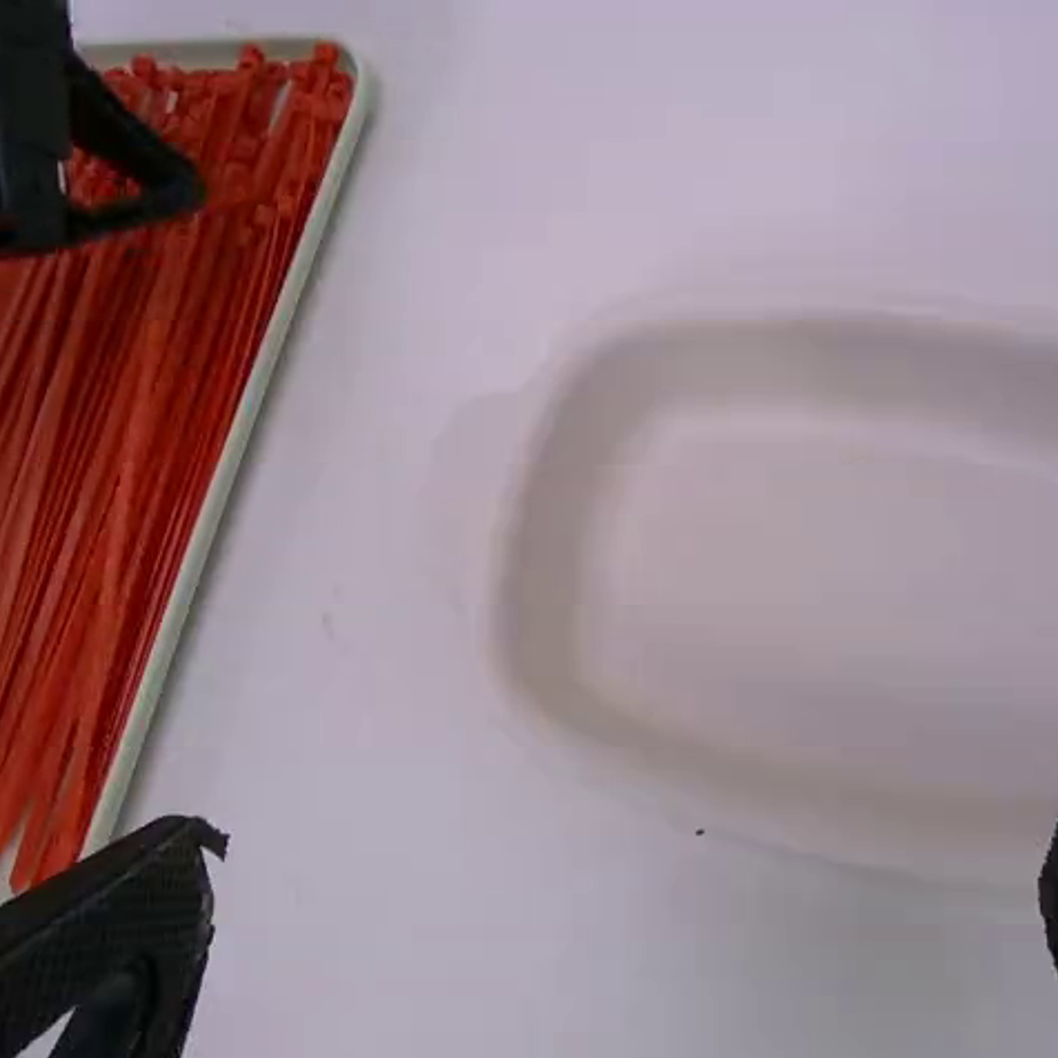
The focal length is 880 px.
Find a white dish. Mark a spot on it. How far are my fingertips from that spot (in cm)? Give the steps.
Where the fingertips would meet: at (633, 863), depth: about 9.5 cm
White dish: at (874, 590), depth: about 25.5 cm
Ahead = object depth - fingertip depth = 25.5 - 9.5 = 16.0 cm
Right of the fingertips: about 7.2 cm
Down from the fingertips: about -2.1 cm
Distance = sqrt(ahead^2 + right^2 + down^2) = sqrt(16.0^2 + 7.2^2 + (-2.1)^2) = 17.7 cm
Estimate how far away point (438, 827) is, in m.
0.268
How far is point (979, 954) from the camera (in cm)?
22.4
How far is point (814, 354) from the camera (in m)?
0.258
